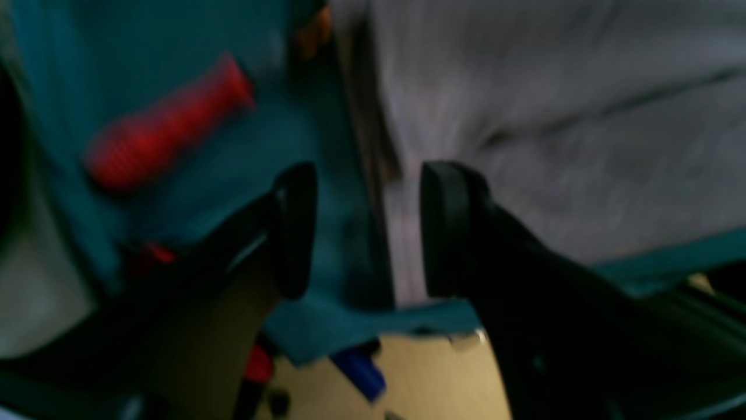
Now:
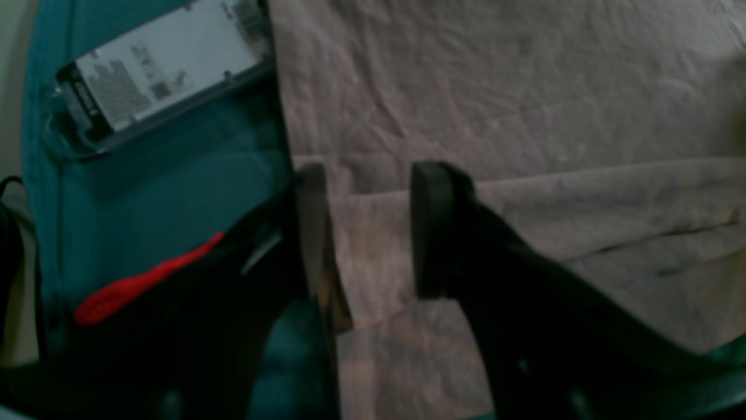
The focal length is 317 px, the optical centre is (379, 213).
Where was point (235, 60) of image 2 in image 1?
out of view
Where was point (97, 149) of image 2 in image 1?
out of view
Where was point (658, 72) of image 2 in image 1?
out of view
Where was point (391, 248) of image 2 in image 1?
[444, 87]
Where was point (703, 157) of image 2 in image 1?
out of view
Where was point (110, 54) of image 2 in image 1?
out of view
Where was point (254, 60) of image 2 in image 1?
out of view
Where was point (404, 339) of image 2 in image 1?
hidden
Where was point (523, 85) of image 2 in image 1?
out of view
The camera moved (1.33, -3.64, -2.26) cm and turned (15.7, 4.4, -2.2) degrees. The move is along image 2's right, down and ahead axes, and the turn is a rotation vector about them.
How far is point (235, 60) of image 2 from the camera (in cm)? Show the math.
Same point in image 1: out of view, so can't triangulate
Estimated depth ≈ 16.3 cm
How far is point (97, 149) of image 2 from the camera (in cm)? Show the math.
Same point in image 1: out of view, so can't triangulate
Estimated depth ≈ 15.9 cm
